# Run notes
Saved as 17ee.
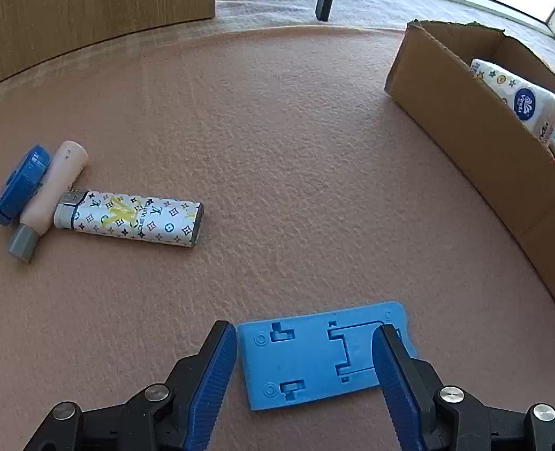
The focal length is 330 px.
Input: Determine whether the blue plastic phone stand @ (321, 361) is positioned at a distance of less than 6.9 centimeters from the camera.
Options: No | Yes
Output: No
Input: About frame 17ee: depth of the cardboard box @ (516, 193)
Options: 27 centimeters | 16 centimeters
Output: 16 centimeters
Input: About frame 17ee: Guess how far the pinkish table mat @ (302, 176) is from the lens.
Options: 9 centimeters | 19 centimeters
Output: 19 centimeters
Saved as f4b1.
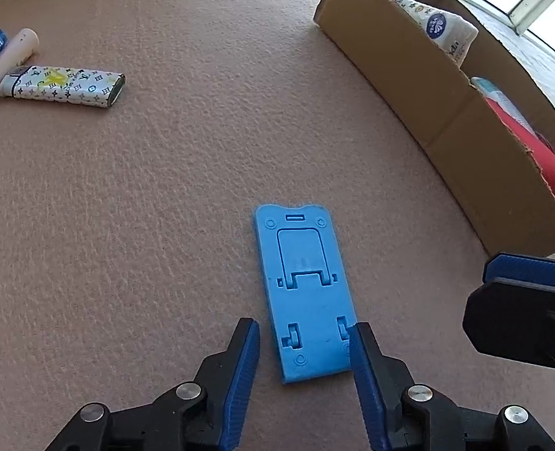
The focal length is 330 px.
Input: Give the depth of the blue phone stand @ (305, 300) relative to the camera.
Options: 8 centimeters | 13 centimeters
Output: 13 centimeters
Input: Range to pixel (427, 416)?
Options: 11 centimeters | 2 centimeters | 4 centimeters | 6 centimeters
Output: 6 centimeters
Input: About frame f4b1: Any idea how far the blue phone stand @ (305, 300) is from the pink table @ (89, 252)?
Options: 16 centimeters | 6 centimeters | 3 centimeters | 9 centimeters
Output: 9 centimeters
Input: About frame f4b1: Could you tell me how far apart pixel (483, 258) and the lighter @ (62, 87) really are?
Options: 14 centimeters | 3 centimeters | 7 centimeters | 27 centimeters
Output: 27 centimeters
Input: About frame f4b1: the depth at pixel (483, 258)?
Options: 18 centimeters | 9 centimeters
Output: 18 centimeters
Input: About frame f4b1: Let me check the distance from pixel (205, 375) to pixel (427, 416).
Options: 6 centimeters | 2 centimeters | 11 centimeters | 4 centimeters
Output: 6 centimeters
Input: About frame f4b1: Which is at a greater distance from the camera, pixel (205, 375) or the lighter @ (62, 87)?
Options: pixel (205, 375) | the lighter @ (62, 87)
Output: the lighter @ (62, 87)
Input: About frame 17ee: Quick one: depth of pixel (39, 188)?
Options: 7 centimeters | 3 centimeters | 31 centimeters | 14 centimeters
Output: 14 centimeters
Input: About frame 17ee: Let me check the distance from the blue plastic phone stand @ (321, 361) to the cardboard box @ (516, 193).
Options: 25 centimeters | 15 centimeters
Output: 15 centimeters
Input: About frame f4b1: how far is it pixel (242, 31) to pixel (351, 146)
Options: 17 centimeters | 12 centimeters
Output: 12 centimeters
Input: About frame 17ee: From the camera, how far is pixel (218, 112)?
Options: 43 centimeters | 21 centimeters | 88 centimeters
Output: 21 centimeters
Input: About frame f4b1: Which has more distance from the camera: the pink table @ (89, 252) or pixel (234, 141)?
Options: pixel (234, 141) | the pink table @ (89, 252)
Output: pixel (234, 141)
